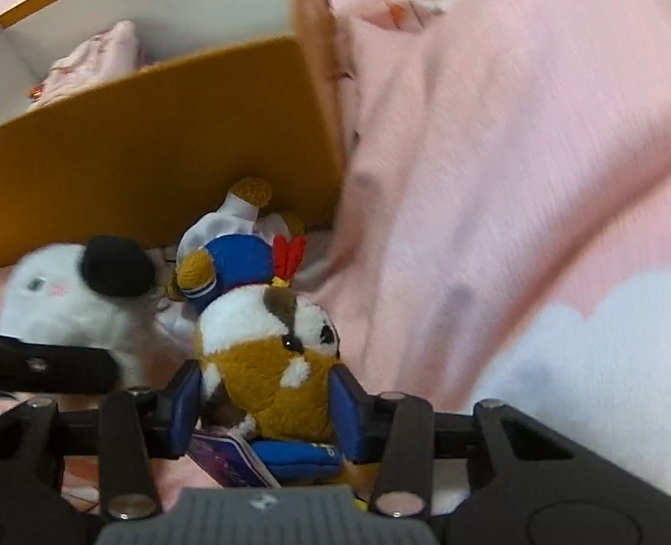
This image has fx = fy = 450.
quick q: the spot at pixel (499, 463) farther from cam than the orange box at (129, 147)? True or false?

False

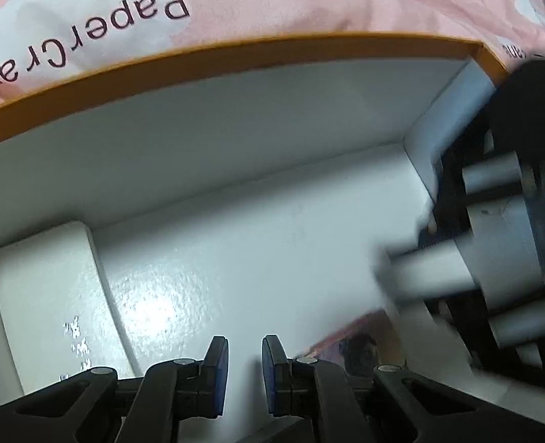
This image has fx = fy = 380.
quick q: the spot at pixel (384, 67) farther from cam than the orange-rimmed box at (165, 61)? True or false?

True

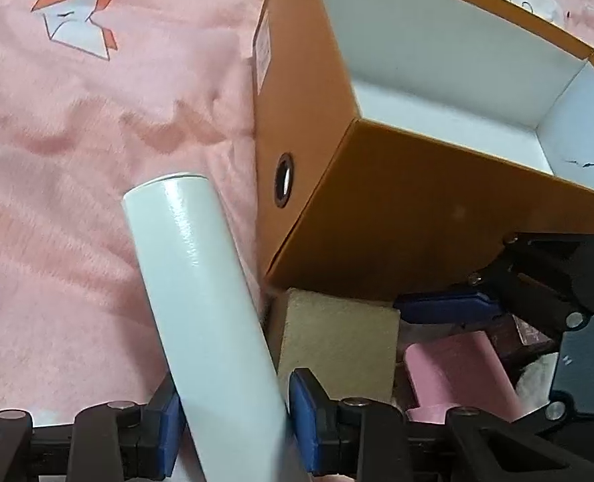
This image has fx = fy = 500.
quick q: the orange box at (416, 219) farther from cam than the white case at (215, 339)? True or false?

True

